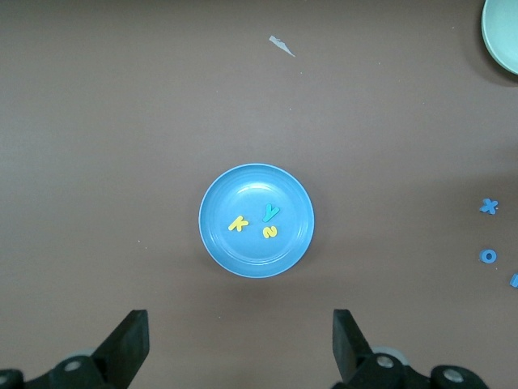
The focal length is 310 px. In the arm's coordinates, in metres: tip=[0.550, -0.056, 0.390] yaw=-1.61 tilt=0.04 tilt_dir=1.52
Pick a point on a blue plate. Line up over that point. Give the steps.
Blue plate: pixel (256, 210)
Spot straight below the gripper: (264, 214)
Gap right in the image ~ -0.014 m
Gap up in the image ~ 0.006 m
Image right, in the arm's axes = (cos(yaw), sin(yaw)) = (cos(-1.61), sin(-1.61)) = (-0.039, -0.999)
Image up, in the arm's axes = (-sin(yaw), cos(yaw)) = (0.999, -0.039)
Move = gap right * image right + gap up * image up = -0.014 * (-0.039, -0.999) + 0.006 * (0.999, -0.039) = (0.007, 0.014) m
New position = tip + move = (0.550, -0.056) + (0.007, 0.014) = (0.557, -0.042) m
Length of the move = sqrt(0.007**2 + 0.014**2) = 0.016 m
Already lined up (within 0.02 m)? 0.016 < 0.02, so yes
